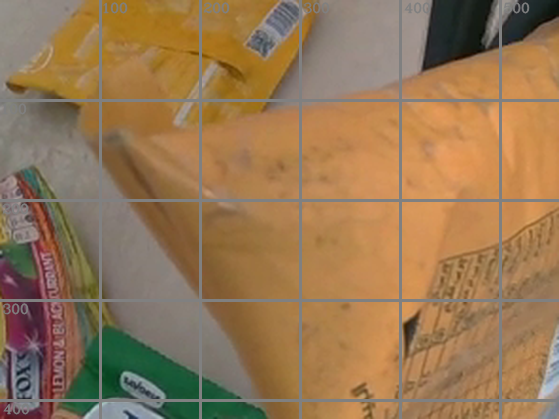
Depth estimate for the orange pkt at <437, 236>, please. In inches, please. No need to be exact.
3 in

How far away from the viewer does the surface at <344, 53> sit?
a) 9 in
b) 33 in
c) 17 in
c)

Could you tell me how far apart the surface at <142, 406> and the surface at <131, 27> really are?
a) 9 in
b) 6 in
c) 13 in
a)

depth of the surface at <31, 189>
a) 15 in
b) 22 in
a)

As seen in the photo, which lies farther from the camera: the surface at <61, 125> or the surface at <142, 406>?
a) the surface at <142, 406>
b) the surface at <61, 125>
b)

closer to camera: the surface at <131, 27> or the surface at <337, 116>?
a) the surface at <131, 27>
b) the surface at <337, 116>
b)

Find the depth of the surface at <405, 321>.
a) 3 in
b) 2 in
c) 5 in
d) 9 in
a)

